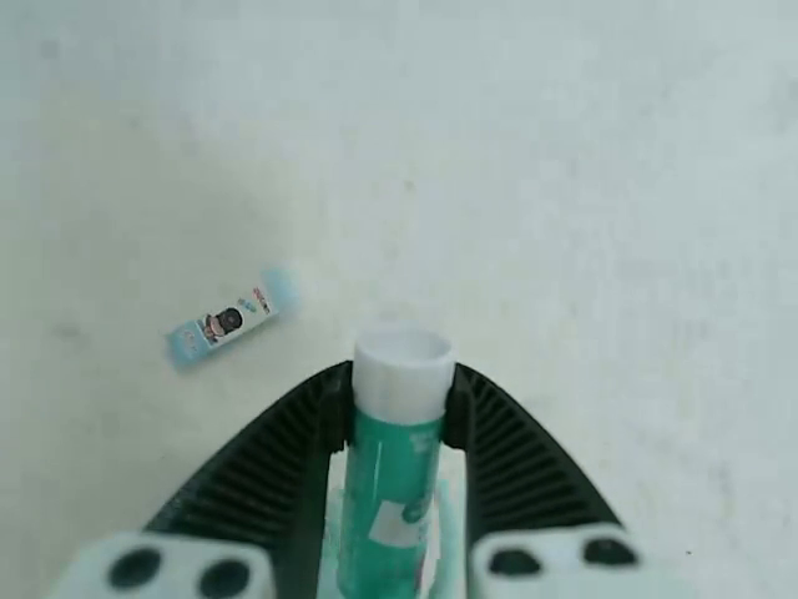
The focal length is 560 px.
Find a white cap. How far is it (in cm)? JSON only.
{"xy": [400, 370], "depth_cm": 11.4}
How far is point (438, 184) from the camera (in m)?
0.252
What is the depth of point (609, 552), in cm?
7.7
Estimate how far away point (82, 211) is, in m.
0.257
